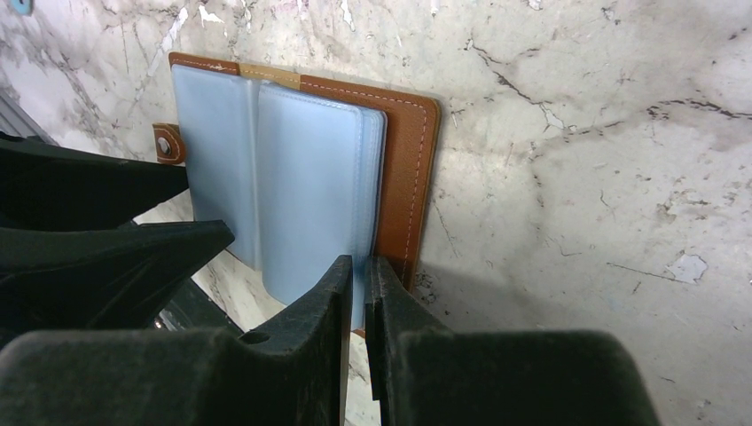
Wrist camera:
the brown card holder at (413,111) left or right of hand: right
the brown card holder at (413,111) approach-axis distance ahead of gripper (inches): 1.0
